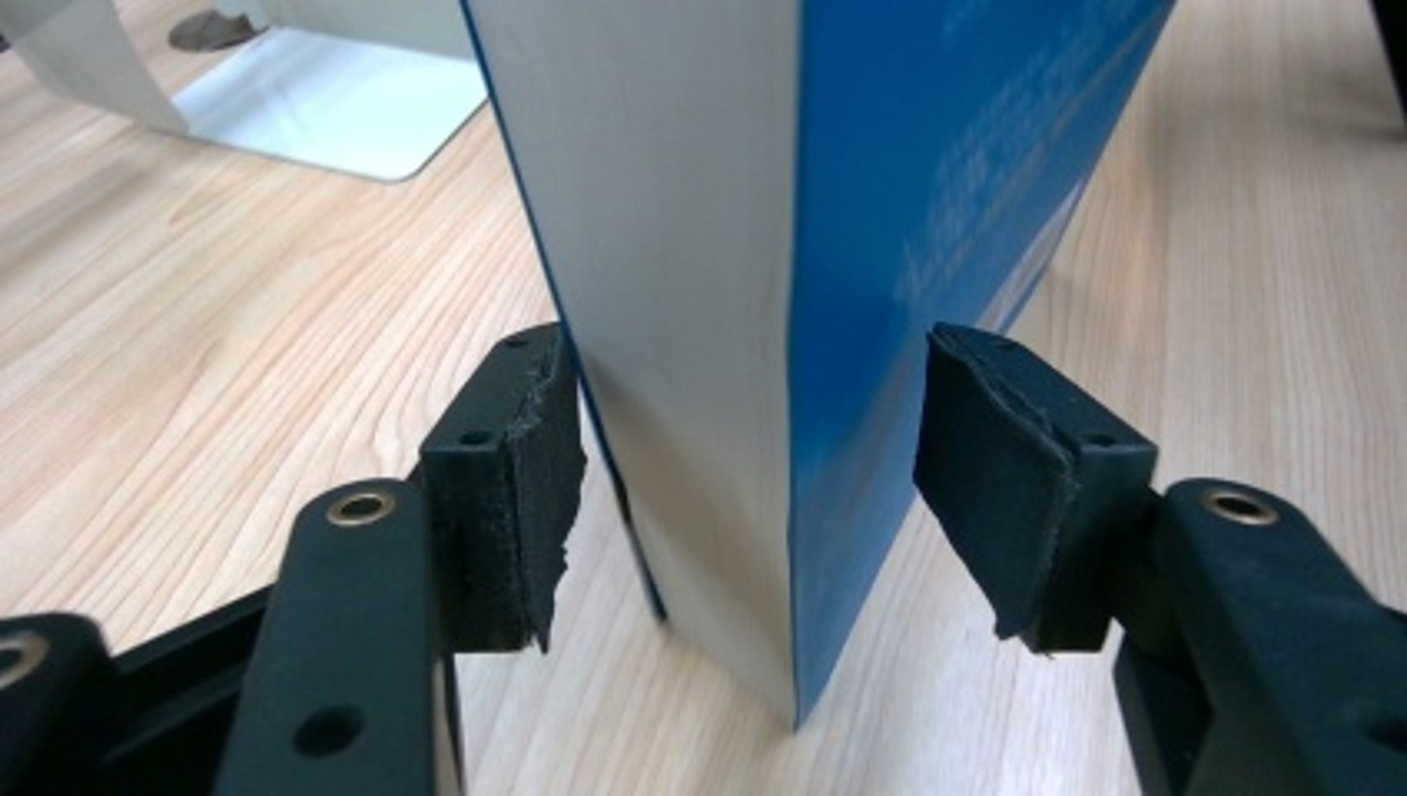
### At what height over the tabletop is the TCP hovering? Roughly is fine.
Approximately 7 cm.

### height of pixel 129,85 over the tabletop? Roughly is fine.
Approximately 3 cm.

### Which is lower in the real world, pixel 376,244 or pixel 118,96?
Pixel 376,244.

